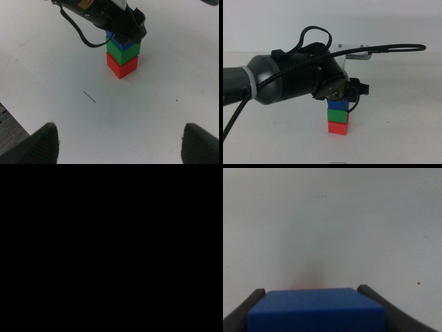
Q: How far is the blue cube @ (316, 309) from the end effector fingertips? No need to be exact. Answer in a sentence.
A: Right now, the blue cube @ (316, 309) is 3 centimetres from the gripper tips.
